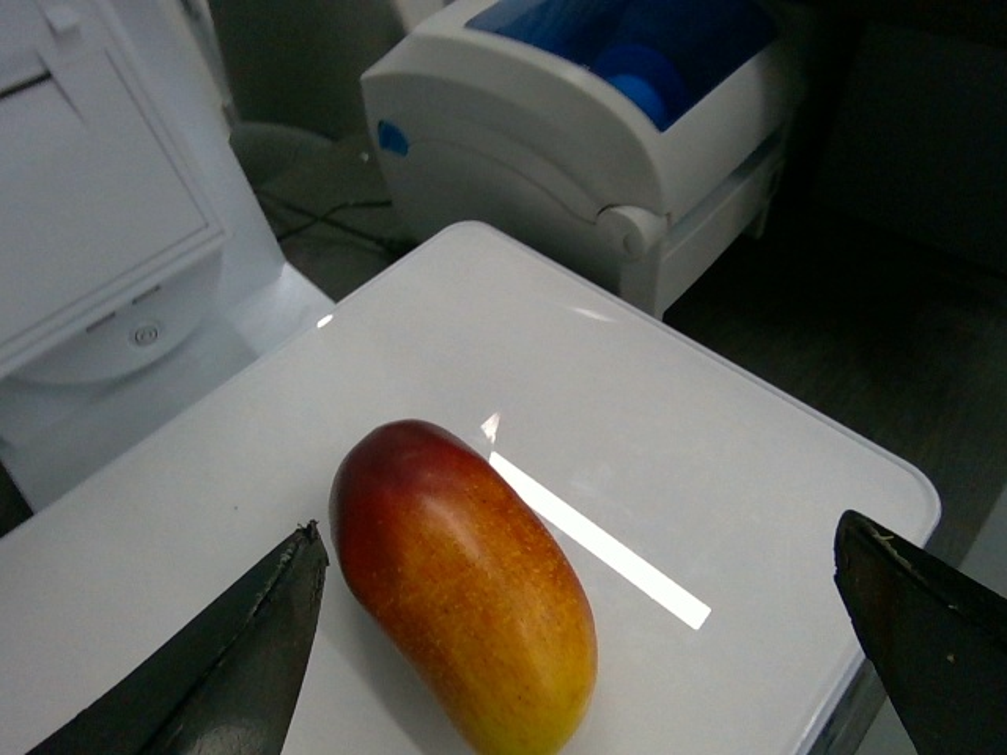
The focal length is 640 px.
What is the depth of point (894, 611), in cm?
8.5
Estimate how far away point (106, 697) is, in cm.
7.0
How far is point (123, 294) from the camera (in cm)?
29.2
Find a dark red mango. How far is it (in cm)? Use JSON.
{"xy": [464, 584], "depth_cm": 17.8}
